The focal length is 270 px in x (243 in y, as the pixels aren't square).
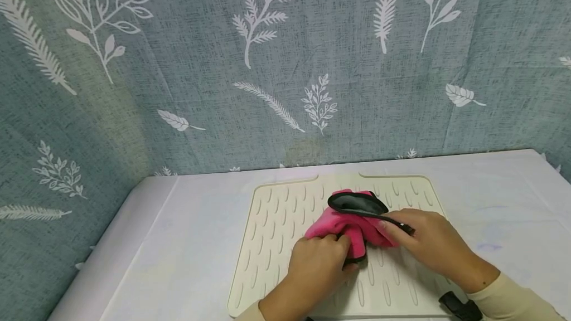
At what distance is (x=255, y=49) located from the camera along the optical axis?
1.667 feet

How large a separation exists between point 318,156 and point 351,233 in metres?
0.26

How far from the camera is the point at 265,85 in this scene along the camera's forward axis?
21.87 inches

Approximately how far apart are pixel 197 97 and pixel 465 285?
0.57 m

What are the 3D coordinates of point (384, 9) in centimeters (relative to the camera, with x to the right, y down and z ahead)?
(17.2, -29.3, 44.9)

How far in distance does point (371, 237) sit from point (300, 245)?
0.13m

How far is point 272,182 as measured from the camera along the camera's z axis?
65.8 cm

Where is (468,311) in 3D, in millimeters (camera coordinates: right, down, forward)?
(244, 224, 347)

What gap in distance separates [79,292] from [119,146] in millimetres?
329

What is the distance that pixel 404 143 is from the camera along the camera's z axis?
2.056ft

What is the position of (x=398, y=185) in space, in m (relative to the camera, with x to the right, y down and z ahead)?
(0.251, 0.062, 0.582)

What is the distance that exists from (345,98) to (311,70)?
97mm

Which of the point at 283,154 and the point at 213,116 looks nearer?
the point at 213,116

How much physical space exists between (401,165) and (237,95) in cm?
41.8

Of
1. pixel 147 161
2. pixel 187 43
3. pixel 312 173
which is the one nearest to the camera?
pixel 187 43

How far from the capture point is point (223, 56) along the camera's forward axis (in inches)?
20.32

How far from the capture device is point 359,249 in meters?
0.45

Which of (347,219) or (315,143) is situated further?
(315,143)

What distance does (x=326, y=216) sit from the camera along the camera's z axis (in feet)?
1.55

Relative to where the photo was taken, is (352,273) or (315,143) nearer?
(352,273)

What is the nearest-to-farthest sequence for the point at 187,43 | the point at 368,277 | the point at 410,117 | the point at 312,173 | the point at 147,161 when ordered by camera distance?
the point at 368,277
the point at 187,43
the point at 410,117
the point at 312,173
the point at 147,161

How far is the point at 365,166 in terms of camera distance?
0.65 metres

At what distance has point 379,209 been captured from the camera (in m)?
0.50
